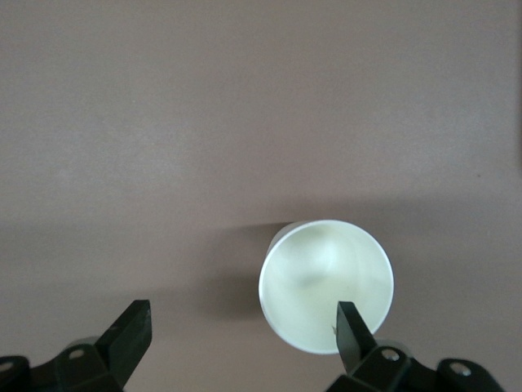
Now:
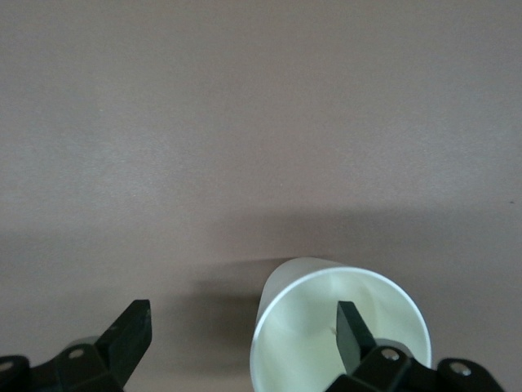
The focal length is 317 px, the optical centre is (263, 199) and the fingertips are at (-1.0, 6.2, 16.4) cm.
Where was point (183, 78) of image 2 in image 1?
[201, 73]
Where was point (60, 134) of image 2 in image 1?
[101, 121]
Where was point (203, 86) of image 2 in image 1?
[217, 79]
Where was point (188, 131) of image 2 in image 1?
[205, 117]
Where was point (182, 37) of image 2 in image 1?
[199, 38]
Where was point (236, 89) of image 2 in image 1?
[245, 81]
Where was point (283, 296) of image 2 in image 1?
[283, 251]
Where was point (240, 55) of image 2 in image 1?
[248, 53]
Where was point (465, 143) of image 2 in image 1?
[439, 125]
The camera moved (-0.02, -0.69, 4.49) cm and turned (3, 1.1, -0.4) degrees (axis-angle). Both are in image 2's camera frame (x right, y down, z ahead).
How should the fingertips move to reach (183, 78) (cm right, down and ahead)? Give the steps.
Same point in image 1: (201, 73)
Lens distortion: small
Without the rotation = (201, 73) rotated by (-3, -1.1, 0.4) degrees = (197, 91)
Shift in x = 197 - 183 = 14 px
Pixels from centre = 197 - 263 = -66 px
Depth = (focal length * move right - pixels from centre * move ahead) / shift = (317 * (-0.02) - (-66) * 4.49) / 14 = (-6.34 - (-296.34)) / 14 = 290 / 14 = 20.7 cm
Right of the camera = (x - centre x) * depth / focal length = (183 - 263) * 20.7 / 317 = -5.2 cm
Down from the camera = (y - centre y) * depth / focal length = (78 - 199) * 20.7 / 317 = -7.9 cm
Offset = (right, down, depth) - fingertips = (-5.2, -7.9, 20.7) - (-1.0, 6.2, 16.4) = (-4.2, -14.1, 4.3) cm
Between the fingers? no
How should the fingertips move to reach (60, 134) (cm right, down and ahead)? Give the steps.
Same point in image 1: (101, 121)
Lens distortion: small
Without the rotation = (101, 121) rotated by (-3, -1.1, 0.4) degrees = (96, 137)
Shift in x = 96 - 60 = 36 px
Pixels from centre = 96 - 263 = -167 px
Depth = (focal length * move right - pixels from centre * move ahead) / shift = (317 * (-0.02) - (-167) * 4.49) / 36 = (-6.34 - (-749.83)) / 36 = 743.49 / 36 = 20.7 cm
Right of the camera ~ -13.4 cm
Down from the camera ~ -4.3 cm
Offset = (right, down, depth) - fingertips = (-13.4, -4.3, 20.7) - (-1.0, 6.2, 16.4) = (-12.4, -10.5, 4.3) cm
Between the fingers? no
